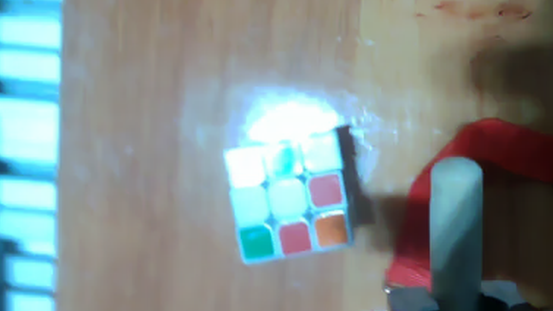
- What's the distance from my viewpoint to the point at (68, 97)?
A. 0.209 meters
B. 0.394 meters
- B
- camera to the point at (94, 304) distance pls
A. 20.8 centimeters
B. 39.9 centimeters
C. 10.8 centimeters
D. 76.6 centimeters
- B
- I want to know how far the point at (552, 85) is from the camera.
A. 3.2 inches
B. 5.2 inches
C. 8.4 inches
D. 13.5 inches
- D
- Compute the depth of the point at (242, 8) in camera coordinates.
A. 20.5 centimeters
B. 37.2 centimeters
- B
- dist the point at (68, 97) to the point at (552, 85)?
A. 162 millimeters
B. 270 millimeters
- B
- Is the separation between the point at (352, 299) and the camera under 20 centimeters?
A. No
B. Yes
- A
